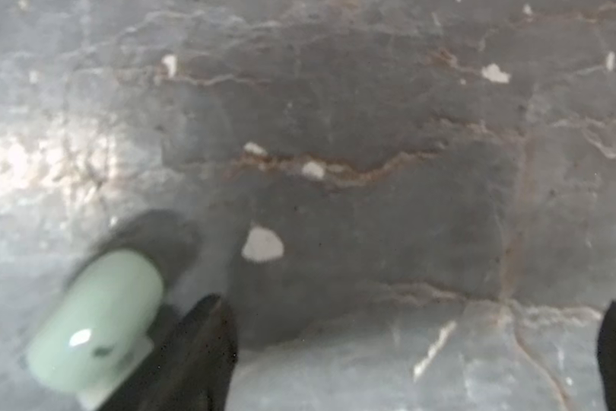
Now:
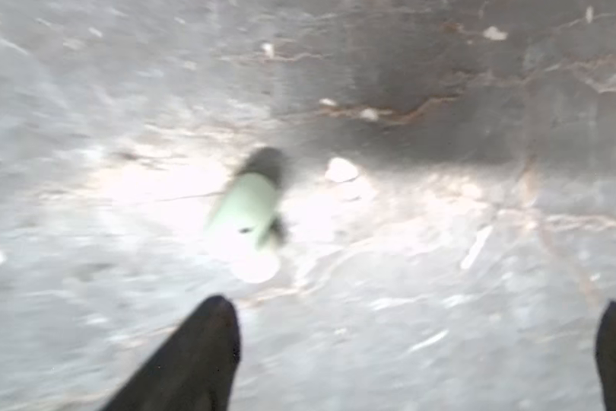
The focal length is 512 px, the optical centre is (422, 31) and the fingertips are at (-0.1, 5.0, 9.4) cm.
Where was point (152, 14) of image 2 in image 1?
out of view
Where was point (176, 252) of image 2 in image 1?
out of view
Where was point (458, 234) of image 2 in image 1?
[413, 333]
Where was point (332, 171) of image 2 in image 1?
[250, 247]
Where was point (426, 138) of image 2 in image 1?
[387, 206]
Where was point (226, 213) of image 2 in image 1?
[73, 307]
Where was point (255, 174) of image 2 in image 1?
[128, 250]
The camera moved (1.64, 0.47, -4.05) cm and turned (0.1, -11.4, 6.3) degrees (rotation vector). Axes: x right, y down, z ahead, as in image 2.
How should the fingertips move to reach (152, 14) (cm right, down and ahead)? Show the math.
Match in image 1: out of view, so can't triangulate
Estimated depth ≈ 13.3 cm
Right of the camera = (x − centre x) × depth ÷ focal length = (152 − 422) × 13.3 ÷ 512 = -7.0 cm
Down from the camera = (y − centre y) × depth ÷ focal length = (14 − 31) × 13.3 ÷ 512 = -0.4 cm
Offset = (right, down, depth) − fingertips = (-7.0, -0.4, 13.3) − (-0.1, 5.0, 9.4) = (-6.9, -5.4, 3.9) cm
Is that point where the fingertips would close? no
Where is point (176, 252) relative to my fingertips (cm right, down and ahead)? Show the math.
Match in image 1: out of view, so can't triangulate
Estimated depth ≈ 14.3 cm
Right of the camera ≈ -6.8 cm
Down from the camera ≈ 5.8 cm
Offset = (right, down, depth) − fingertips = (-6.8, 5.8, 14.3) − (-0.1, 5.0, 9.4) = (-6.7, 0.8, 4.9) cm
Is that point where the fingertips would close? no
